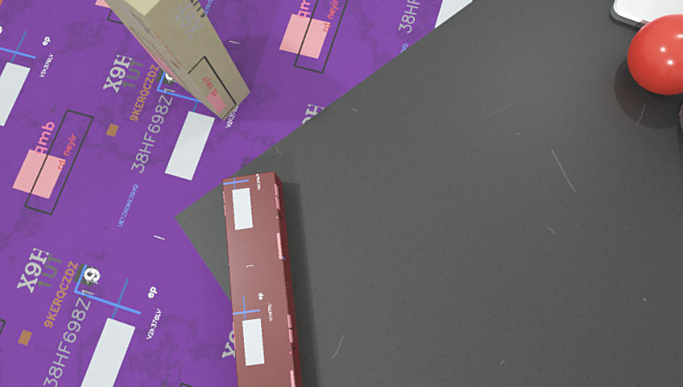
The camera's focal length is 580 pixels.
**Question:** So how far away from us is the point at column 324, row 377 in this picture?
**Answer:** 471 mm

**Question:** Estimate how far from the lens the point at column 156, row 51 is.
**Answer:** 465 mm

**Question:** Depth to the point at column 116, row 370, please.
**Answer:** 488 mm

**Question:** What is the depth value of the point at column 236, row 334?
**Answer:** 452 mm

**Question:** How far away from the viewer does the point at column 191, row 64 sit?
**Answer:** 439 mm

